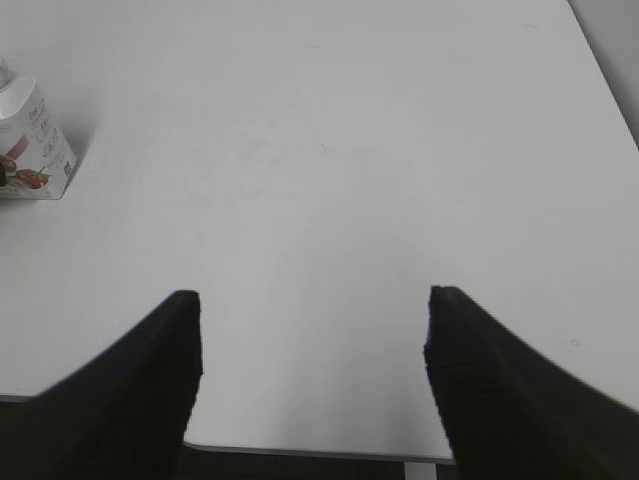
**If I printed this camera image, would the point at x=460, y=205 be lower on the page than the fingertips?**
No.

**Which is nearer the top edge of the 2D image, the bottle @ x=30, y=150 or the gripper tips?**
The bottle @ x=30, y=150 is closer to the top edge than the gripper tips.

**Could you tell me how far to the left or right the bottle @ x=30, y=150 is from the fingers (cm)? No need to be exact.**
From here, 22 cm to the left.

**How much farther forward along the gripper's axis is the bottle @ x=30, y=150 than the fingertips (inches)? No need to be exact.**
The bottle @ x=30, y=150 is 11 in ahead.

